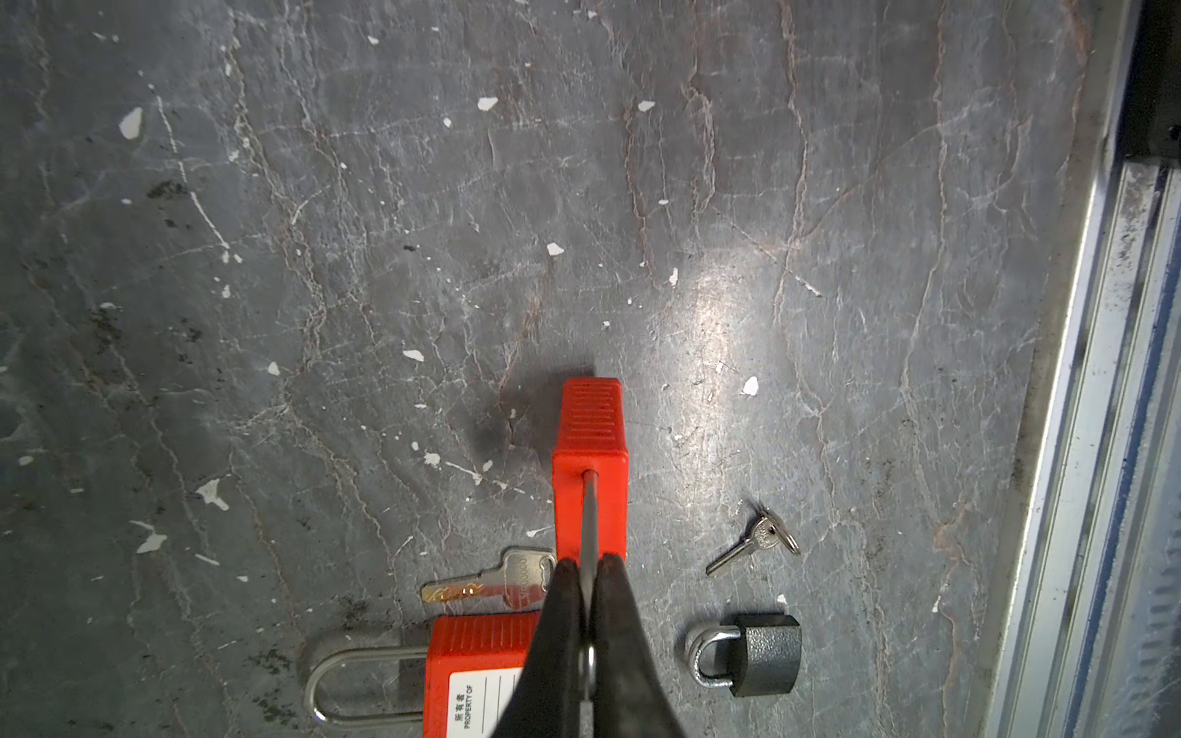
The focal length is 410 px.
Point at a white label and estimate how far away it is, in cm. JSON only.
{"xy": [481, 690], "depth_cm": 14.9}
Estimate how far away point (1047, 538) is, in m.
0.221
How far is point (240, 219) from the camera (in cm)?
13.3
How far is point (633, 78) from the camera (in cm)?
14.9
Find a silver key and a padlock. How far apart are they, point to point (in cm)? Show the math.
Silver key: at (518, 580), depth ≈ 16.5 cm
Padlock: at (764, 654), depth ≈ 18.1 cm
Gap across the image ≈ 11.2 cm
Depth gap = 18.1 - 16.5 = 1.6 cm
Straight-line distance = √(gap across the image² + depth gap²) = √(11.2² + 1.6²) = 11.3 cm
